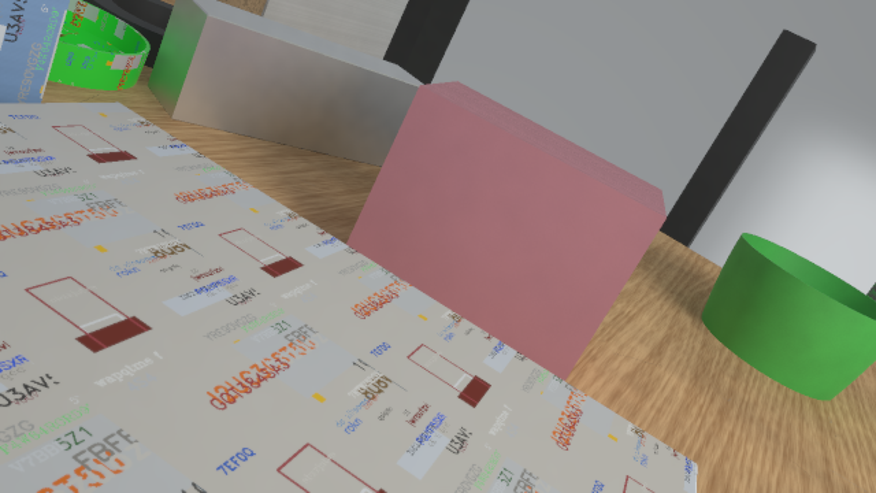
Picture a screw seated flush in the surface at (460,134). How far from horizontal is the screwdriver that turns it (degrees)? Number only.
0
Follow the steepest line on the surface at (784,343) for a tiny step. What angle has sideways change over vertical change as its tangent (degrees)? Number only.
8
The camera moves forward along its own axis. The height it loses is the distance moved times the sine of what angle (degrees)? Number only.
19
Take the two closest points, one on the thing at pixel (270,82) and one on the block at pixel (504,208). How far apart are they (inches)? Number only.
4.1
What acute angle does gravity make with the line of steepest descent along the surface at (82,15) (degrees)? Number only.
3
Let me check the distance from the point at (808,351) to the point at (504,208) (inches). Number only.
11.5
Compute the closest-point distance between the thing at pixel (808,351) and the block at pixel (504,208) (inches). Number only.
6.7
